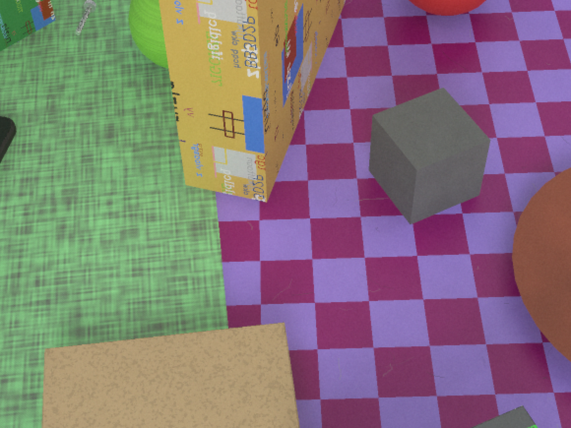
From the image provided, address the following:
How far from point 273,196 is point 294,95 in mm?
68

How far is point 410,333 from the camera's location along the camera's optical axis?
0.578 meters

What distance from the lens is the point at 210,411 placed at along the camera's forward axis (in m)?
0.523

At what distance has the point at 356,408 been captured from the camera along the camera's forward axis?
1.798ft

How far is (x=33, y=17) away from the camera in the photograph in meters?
0.738

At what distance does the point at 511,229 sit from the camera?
624 mm

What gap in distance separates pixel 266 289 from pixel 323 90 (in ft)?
0.570

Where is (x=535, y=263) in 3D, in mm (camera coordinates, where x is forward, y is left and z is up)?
(591, -146, -29)

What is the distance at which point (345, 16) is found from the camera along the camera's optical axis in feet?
2.473

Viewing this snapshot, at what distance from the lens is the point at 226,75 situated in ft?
1.838

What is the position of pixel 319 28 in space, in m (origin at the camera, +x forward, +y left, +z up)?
(0.686, -0.023, 0.127)

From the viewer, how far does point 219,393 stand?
20.88 inches

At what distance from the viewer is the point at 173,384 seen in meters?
0.534

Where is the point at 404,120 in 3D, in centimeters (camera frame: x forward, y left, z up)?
(61.3, -7.2, 5.7)

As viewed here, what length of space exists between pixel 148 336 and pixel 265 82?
160mm

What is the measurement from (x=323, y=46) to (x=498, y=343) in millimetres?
257
